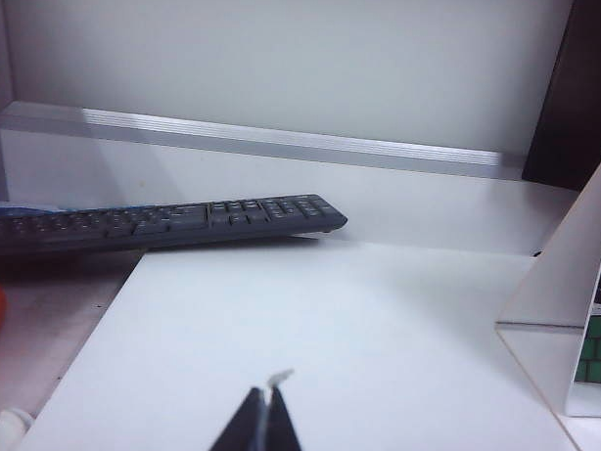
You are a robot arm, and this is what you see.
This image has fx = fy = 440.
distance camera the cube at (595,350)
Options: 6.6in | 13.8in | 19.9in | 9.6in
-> 13.8in
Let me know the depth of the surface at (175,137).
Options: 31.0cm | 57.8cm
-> 57.8cm
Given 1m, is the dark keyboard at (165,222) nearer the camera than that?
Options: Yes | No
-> Yes
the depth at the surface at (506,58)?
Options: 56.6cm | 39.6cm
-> 56.6cm
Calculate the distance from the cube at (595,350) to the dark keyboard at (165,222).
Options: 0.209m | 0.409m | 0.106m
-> 0.409m
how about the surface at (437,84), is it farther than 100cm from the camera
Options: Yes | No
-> No
